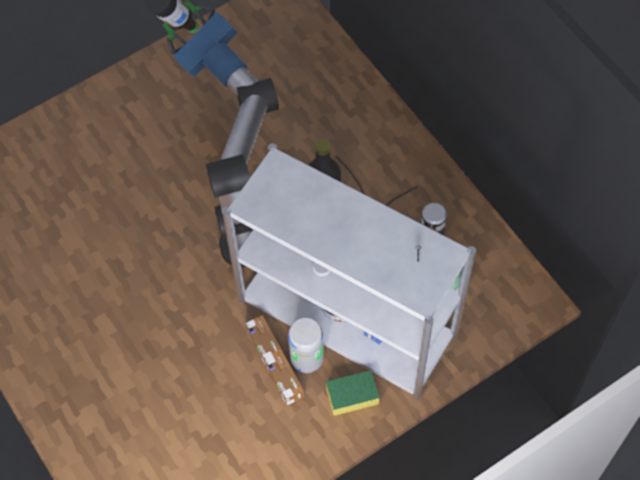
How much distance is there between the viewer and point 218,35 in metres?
2.759

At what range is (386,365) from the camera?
8.839ft

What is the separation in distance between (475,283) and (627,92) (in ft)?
2.043

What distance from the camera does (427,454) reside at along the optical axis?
11.751 ft

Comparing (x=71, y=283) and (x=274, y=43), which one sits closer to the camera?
(x=71, y=283)

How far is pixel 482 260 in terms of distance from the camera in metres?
2.819

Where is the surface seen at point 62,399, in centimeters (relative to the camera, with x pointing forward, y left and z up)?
(268.8, 54.9, -34.0)

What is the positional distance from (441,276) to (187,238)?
2.416ft

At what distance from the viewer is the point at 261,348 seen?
8.829 ft

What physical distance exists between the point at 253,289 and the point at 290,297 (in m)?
0.084

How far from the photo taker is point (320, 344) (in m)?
2.601

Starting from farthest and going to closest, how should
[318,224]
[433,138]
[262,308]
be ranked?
1. [433,138]
2. [262,308]
3. [318,224]

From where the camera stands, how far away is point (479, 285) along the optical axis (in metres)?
2.792

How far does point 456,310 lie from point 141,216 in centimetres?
77.0

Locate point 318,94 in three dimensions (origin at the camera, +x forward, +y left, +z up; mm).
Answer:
(3025, 4, 349)

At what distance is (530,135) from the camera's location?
2.804m

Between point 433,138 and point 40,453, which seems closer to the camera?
point 40,453
